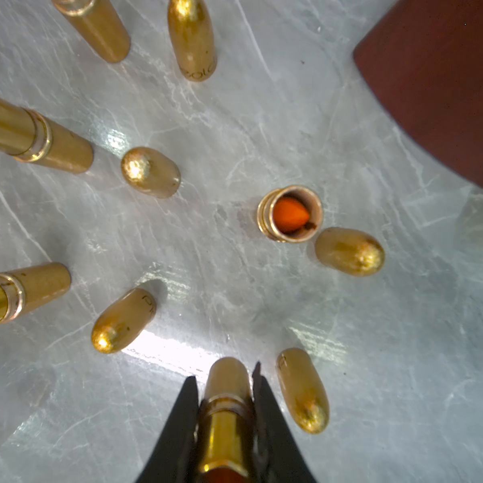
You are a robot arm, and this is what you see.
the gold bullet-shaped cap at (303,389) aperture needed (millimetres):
18
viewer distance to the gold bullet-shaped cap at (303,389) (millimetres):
114
